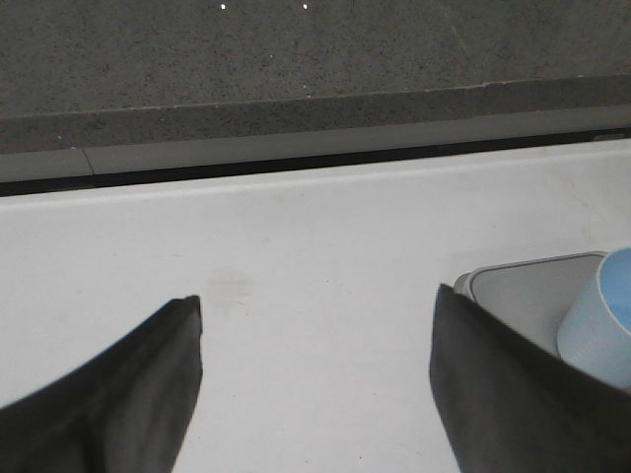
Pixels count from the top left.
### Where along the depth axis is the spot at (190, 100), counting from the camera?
The estimated depth of the spot at (190, 100) from the camera is 42.0 cm.

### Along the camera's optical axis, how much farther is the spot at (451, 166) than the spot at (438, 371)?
The spot at (451, 166) sits deeper in the scene than the spot at (438, 371), by 40.9 cm.

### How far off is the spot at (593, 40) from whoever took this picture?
The picture puts the spot at (593, 40) at a depth of 50.6 cm.

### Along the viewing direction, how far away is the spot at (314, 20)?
Seen from the camera, the spot at (314, 20) lies at a depth of 50.9 cm.

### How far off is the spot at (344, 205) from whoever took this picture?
The estimated depth of the spot at (344, 205) from the camera is 48.0 cm.

